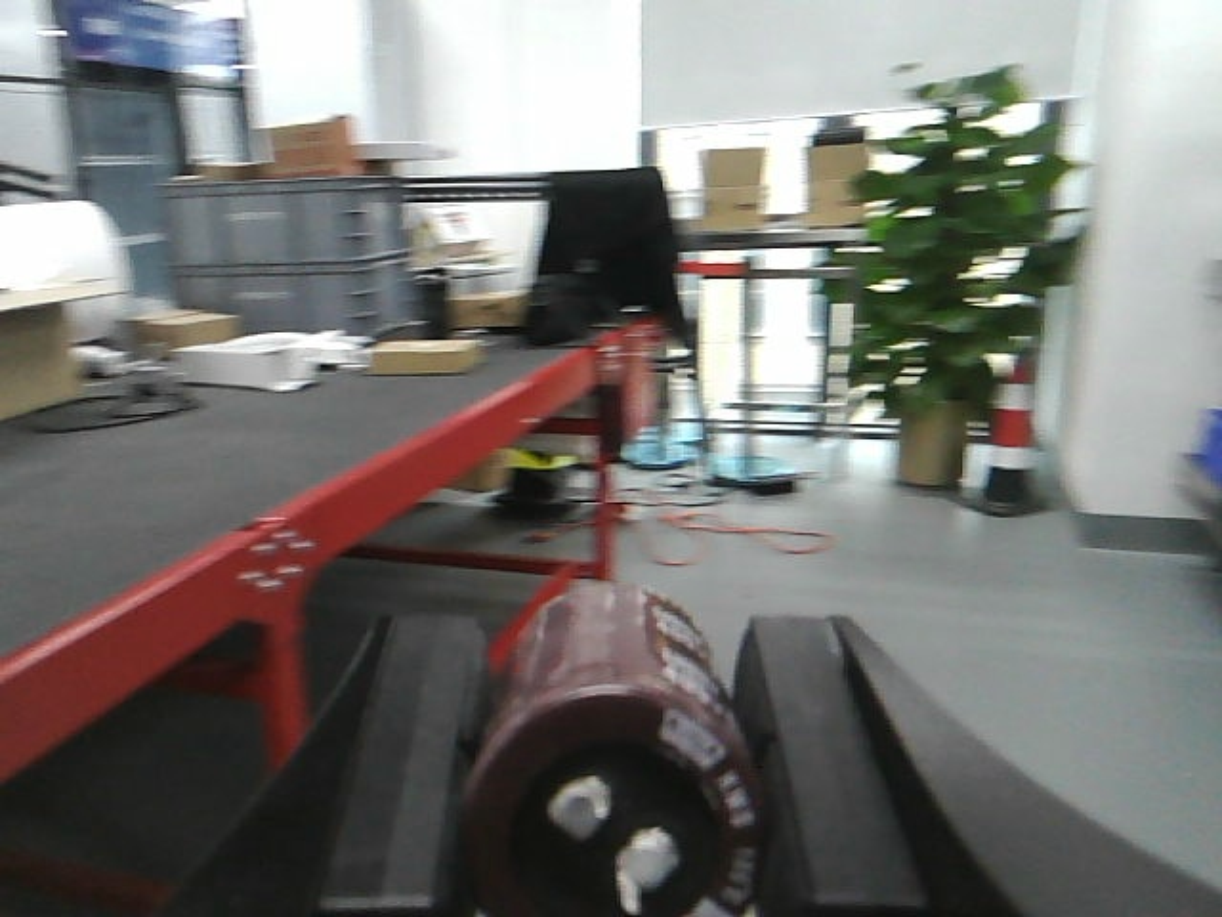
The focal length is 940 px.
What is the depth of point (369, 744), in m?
0.09
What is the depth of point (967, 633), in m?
2.95
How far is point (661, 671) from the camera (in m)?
0.09
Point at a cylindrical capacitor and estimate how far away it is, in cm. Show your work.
Location: (613, 801)
Endpoints: (482, 749), (747, 749)
Size in the image = 747 - 482 = 265 px
Actual size ≈ 2.5 cm
Distance from the camera = focal length * actual size / size in the image = 940 * 2.5 / 265 = 8.9 cm
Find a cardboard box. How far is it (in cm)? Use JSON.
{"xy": [396, 358], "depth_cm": 173.5}
